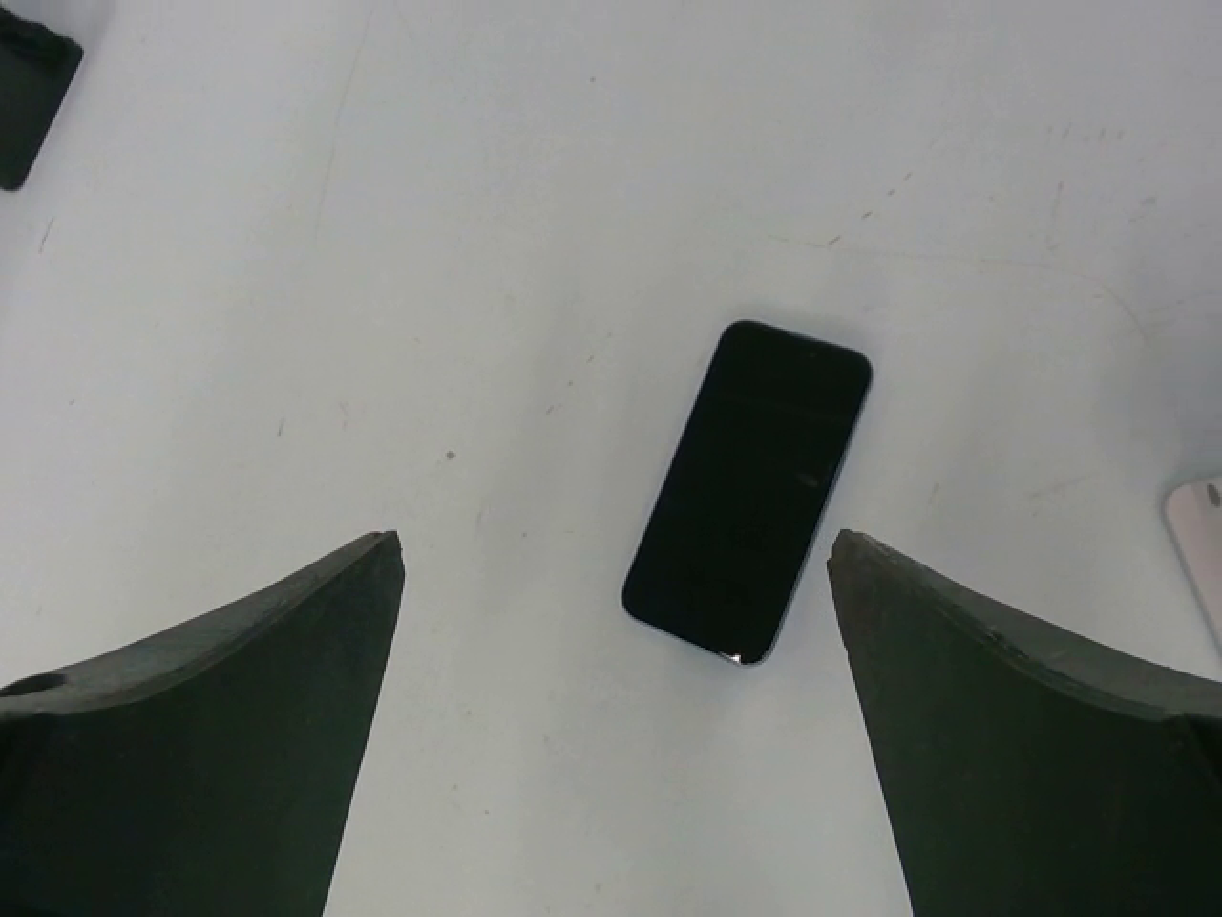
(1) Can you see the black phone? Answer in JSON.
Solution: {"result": true}
